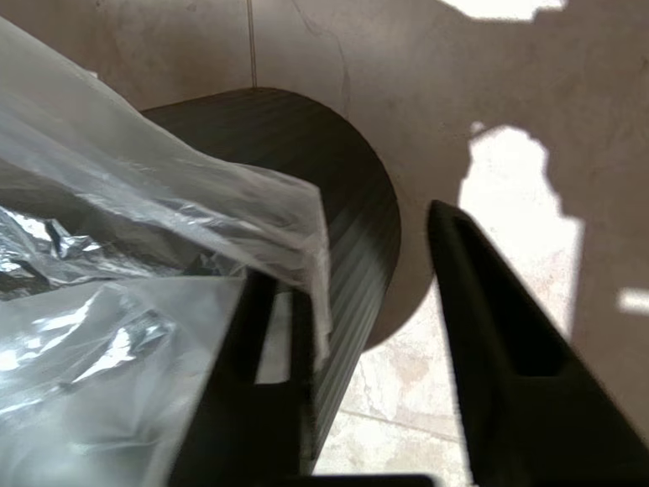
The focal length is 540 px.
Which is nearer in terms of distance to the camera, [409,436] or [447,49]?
[447,49]

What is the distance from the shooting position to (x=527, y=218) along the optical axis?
0.344 metres

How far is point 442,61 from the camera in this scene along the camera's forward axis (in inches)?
12.60

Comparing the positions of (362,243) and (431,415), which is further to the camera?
(431,415)

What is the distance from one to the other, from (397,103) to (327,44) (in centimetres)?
5.9

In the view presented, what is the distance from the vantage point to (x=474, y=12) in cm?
30.0

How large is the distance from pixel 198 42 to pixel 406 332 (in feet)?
0.871

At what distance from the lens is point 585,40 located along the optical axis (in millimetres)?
284

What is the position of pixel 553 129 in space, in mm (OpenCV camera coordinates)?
(133, -66, 311)

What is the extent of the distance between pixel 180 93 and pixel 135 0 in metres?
0.071

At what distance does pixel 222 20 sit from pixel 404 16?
0.129m

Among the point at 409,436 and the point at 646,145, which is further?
the point at 409,436

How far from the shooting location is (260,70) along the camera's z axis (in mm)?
373

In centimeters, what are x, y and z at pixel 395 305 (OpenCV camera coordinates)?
(5.4, 4.7, 41.6)

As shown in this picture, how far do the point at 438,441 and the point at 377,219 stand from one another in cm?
22.4

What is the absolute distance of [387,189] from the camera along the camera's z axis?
36.4cm

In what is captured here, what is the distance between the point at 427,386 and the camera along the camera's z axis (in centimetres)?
43.8

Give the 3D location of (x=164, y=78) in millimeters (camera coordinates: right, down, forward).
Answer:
(-122, -125, 410)

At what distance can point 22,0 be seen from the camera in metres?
0.429

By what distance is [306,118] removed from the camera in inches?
13.23

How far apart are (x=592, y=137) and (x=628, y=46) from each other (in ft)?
0.167
